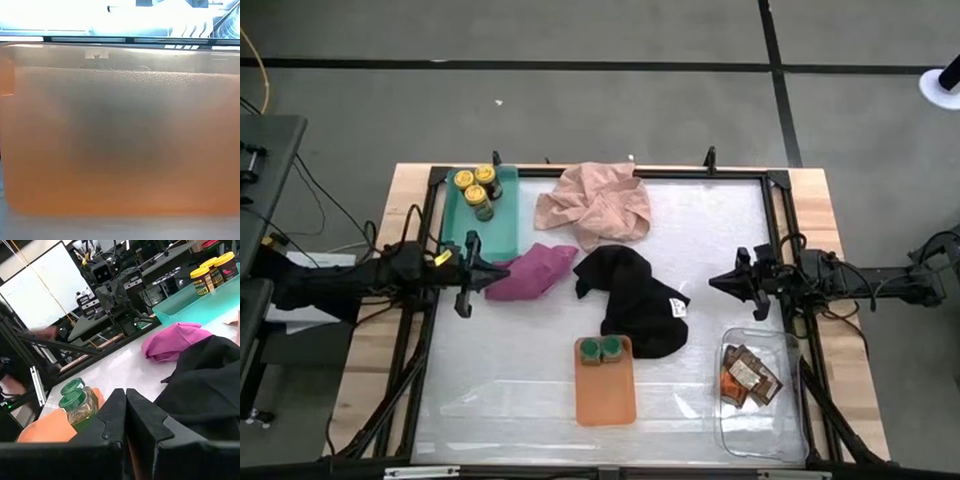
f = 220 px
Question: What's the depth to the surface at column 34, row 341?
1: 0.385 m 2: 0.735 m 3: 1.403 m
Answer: 2

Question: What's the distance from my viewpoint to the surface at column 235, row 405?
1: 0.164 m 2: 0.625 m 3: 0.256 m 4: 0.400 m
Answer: 3

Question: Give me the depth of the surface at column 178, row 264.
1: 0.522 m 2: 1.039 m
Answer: 2

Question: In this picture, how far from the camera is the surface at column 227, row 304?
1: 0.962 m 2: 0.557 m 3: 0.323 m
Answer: 2

